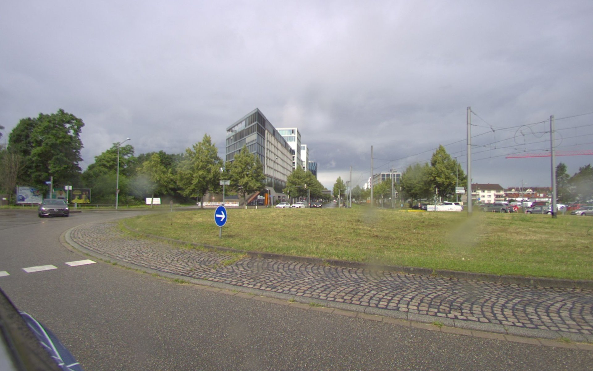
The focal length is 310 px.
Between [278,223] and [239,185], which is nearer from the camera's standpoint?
[278,223]

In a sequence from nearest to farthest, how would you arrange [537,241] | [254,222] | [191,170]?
[537,241] < [254,222] < [191,170]

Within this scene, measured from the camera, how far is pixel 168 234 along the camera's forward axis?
396 inches

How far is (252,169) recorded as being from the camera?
6082 cm

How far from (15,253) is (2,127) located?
2842 inches

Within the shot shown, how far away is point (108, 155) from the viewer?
72291mm

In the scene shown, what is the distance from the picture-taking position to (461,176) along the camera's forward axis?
227 feet

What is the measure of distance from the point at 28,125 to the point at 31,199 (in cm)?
1200

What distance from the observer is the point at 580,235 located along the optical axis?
10.4 meters

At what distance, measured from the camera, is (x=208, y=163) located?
55337 mm

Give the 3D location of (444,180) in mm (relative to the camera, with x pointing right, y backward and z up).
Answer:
(33498, -67601, 875)

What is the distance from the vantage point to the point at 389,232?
10.4 metres

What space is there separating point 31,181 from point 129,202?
67.3 feet

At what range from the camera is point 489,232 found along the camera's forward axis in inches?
434

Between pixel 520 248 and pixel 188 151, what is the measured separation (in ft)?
180

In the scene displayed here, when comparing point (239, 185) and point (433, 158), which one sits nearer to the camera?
point (239, 185)

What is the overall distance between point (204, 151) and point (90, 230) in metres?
47.0

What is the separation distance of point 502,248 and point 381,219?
8.35 m

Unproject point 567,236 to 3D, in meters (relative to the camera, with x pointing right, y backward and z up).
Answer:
(9.03, -10.11, -1.67)

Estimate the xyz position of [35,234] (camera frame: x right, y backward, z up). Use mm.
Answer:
(-10142, -12204, -1910)

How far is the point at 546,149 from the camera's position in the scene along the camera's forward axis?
26.3 meters

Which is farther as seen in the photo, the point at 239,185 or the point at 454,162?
the point at 454,162

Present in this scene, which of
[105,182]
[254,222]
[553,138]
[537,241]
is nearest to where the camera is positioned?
[537,241]
